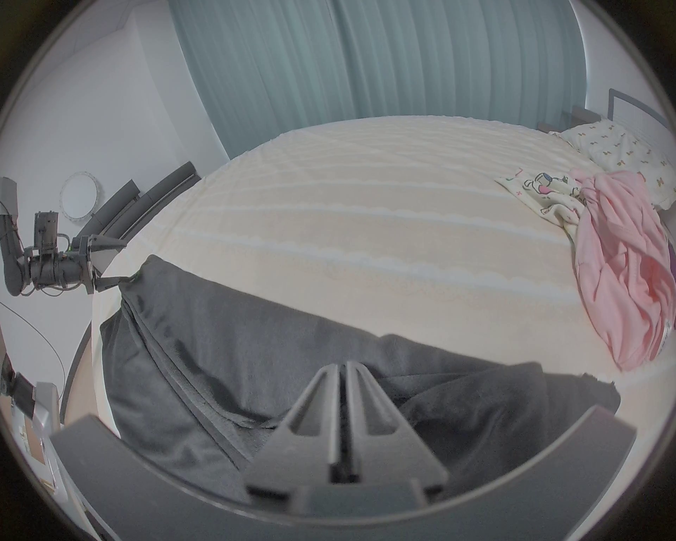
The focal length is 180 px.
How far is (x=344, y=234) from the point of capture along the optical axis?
0.627ft

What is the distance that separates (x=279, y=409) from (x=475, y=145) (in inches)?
22.30

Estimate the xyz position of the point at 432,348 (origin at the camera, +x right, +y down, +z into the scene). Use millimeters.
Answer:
(55, 44, 93)

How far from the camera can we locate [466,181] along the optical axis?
0.215m

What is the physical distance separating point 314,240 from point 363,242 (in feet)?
0.177

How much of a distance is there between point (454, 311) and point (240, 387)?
0.154 metres

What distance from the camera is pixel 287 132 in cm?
101.7

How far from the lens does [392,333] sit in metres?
0.116

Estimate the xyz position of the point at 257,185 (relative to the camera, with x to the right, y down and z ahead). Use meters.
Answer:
(-0.182, -0.194, 0.373)

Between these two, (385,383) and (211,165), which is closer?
(385,383)

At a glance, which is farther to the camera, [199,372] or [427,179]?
[427,179]

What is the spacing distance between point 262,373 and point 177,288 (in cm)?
18.1

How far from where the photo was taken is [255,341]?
0.118 metres

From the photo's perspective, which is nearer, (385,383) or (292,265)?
(385,383)

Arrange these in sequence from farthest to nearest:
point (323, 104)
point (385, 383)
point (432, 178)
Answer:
point (323, 104) → point (432, 178) → point (385, 383)

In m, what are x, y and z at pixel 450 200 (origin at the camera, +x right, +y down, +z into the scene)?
(0.137, -0.085, 0.193)

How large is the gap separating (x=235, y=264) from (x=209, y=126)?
247.1 centimetres

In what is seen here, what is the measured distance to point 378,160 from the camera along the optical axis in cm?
31.6

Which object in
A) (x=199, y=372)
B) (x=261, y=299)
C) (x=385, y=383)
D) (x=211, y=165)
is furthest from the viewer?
(x=211, y=165)

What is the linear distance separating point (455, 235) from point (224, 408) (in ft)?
0.765

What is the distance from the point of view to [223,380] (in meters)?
0.102

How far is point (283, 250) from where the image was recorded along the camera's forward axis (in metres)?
0.197

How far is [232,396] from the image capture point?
0.095 m
